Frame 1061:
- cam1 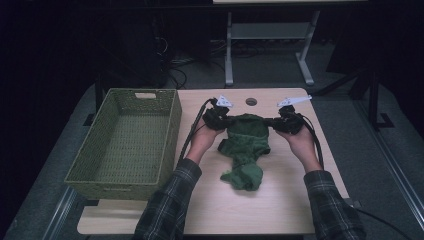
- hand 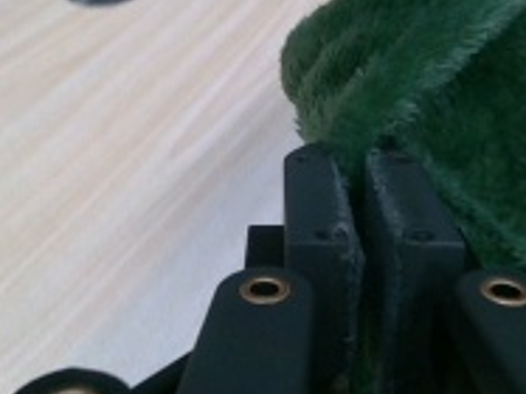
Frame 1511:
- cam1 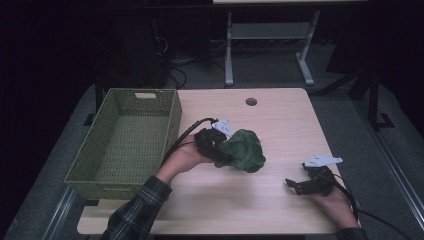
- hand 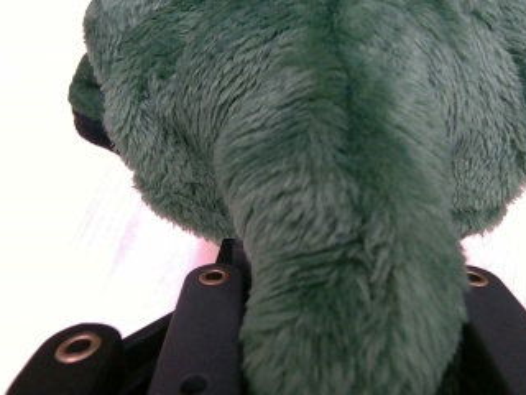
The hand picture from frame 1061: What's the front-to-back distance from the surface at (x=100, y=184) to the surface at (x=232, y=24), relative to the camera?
37 millimetres
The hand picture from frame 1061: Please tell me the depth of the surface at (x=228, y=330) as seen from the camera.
66 millimetres
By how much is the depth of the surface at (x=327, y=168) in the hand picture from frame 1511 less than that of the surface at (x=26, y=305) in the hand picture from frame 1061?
137 millimetres
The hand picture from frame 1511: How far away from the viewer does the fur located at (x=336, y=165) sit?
62 millimetres
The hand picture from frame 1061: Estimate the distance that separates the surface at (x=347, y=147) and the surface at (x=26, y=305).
136 millimetres
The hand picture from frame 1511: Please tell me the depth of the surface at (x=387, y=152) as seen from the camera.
63 millimetres
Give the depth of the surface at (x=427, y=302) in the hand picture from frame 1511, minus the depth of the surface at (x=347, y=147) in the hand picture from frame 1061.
-46 millimetres
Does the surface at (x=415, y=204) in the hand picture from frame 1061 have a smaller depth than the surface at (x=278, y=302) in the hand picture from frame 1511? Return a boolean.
False
